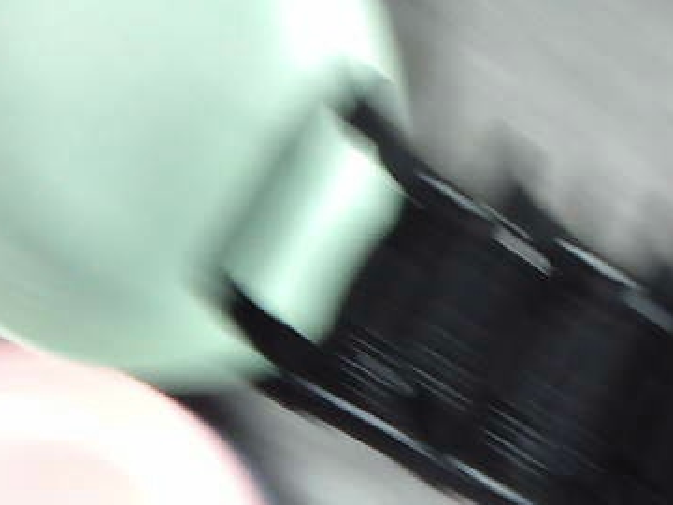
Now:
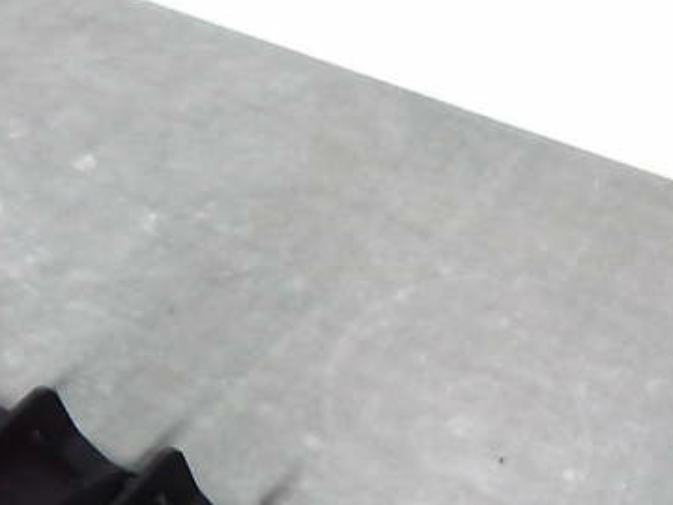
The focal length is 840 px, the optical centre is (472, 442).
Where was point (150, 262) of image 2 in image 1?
out of view
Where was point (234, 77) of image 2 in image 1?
out of view
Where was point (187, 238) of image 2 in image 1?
out of view
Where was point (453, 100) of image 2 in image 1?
out of view
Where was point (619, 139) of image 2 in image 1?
out of view
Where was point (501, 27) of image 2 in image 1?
out of view
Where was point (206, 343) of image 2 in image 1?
out of view
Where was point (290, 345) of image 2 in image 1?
out of view
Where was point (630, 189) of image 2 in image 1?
out of view
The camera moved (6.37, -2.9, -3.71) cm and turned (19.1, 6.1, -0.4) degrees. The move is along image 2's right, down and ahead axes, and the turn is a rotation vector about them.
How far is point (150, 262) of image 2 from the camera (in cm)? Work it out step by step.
Same point in image 1: out of view, so can't triangulate
Depth: about 54.9 cm
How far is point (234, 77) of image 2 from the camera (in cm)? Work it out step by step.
Same point in image 1: out of view, so can't triangulate
Depth: about 68.5 cm
